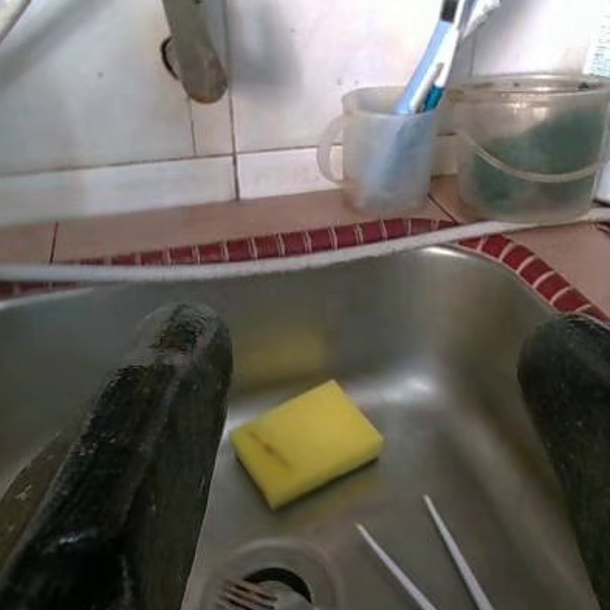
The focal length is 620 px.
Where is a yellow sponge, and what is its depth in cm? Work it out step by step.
Pixel: (305, 442)
Edges: (246, 473), (362, 415)
Span in the image = √((362 − 246)² + (473 − 415)²) = 130 px
Real span ≈ 9.6 cm
Distance = focal length × real span / span in the image = 620 × 9.6 / 130 = 45.8 cm
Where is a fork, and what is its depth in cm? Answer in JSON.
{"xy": [284, 607], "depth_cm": 38.5}
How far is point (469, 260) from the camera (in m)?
0.443
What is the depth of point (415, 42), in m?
0.467
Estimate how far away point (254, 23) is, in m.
0.426
